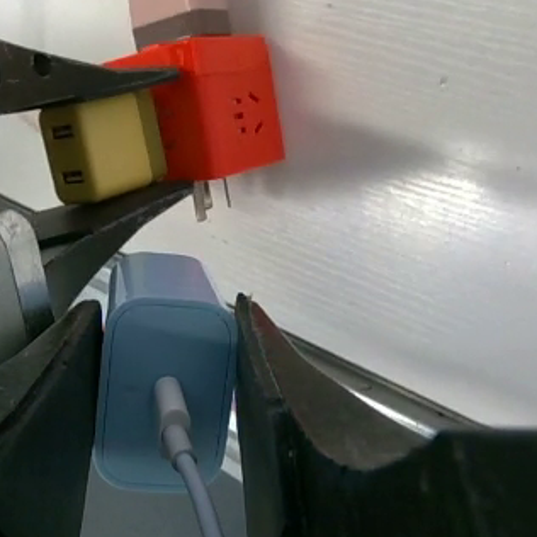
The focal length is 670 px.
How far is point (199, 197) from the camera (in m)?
0.311
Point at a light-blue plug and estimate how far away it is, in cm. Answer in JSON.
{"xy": [170, 327], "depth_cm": 13.4}
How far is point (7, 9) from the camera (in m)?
0.425
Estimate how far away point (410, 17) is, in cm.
27.1
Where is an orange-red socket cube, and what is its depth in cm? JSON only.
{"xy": [220, 124], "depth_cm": 27.7}
